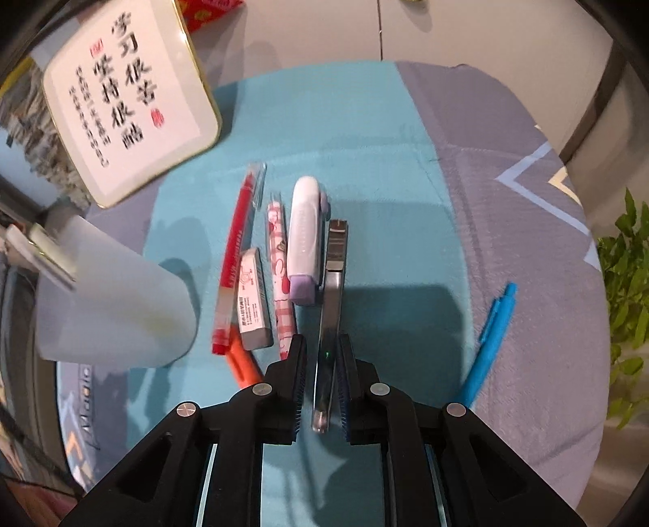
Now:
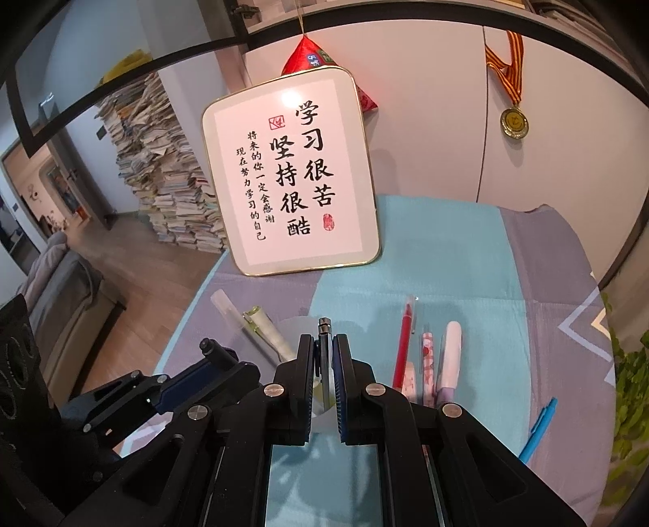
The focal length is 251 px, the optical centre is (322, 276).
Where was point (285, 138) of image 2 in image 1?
[104, 57]
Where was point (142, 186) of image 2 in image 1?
[53, 170]
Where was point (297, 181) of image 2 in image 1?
[120, 91]
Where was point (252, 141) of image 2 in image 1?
[79, 75]
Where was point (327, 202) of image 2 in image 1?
[151, 97]
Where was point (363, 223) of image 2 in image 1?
[193, 103]
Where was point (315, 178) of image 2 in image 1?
[135, 80]
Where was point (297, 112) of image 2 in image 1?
[113, 28]
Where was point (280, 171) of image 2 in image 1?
[105, 90]
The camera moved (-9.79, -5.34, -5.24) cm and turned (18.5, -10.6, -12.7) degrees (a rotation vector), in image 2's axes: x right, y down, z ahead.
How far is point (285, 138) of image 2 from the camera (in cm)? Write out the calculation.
Same point in image 1: (104, 57)
Lens distortion: too large to triangulate
Depth by eye ≈ 24.7 cm
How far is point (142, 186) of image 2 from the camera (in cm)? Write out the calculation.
Same point in image 1: (53, 170)
Lens distortion: too large to triangulate
Depth by eye ≈ 104.9 cm
